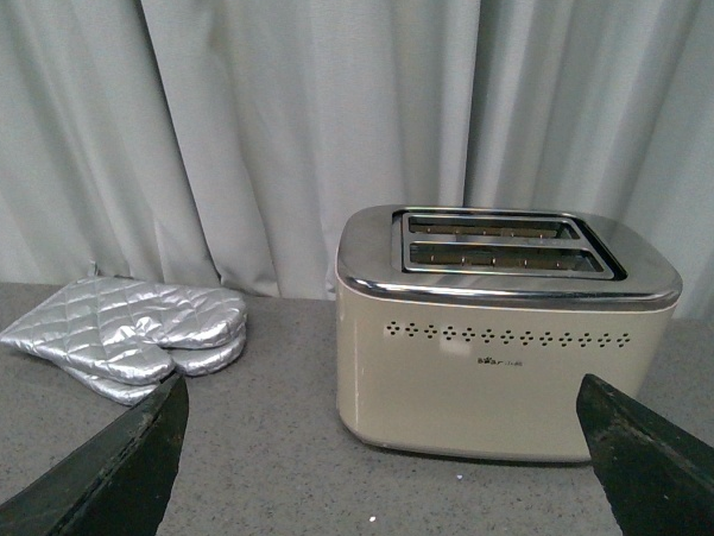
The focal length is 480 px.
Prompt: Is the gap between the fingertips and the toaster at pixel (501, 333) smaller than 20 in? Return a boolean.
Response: true

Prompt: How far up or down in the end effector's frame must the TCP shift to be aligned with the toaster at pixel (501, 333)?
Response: down 5.0 in

